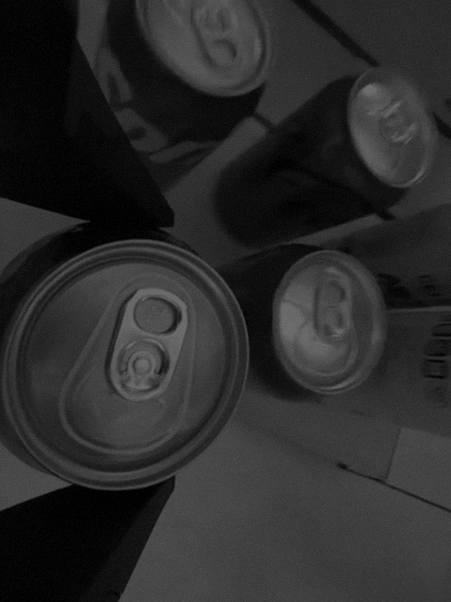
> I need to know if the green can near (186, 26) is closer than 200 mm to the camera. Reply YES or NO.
YES
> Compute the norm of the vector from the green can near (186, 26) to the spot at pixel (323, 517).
367 mm
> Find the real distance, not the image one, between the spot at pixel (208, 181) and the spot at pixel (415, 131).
133 mm
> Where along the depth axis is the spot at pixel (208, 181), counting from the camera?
274 mm
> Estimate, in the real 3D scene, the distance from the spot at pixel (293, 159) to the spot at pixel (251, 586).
315 mm
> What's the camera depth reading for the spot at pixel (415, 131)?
187 mm
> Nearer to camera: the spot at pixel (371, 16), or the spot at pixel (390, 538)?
The spot at pixel (390, 538)
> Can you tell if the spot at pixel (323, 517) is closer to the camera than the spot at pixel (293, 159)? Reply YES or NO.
NO
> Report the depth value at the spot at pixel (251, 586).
317 mm
